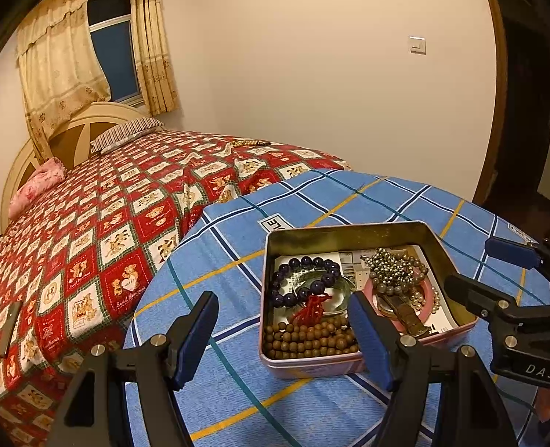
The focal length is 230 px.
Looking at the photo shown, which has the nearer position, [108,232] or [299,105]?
[108,232]

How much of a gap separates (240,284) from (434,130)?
122.9cm

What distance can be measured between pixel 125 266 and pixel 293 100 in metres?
1.536

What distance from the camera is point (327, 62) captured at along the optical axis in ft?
3.673

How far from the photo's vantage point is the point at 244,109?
1.859 metres

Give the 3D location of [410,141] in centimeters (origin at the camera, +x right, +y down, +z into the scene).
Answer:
(74.7, -46.9, 103.3)

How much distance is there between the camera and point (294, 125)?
157.3 centimetres

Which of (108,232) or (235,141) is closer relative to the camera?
(108,232)

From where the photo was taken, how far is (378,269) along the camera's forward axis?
211 millimetres

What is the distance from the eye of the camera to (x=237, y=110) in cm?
192.2

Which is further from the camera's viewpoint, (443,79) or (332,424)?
(443,79)

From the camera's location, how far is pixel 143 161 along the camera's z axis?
80.3cm

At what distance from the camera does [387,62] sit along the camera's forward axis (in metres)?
0.876

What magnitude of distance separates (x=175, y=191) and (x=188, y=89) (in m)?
2.059

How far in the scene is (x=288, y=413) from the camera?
5.25 inches

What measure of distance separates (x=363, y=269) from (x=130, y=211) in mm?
459

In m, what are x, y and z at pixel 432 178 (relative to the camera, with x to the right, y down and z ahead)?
(0.887, -0.269, 1.034)
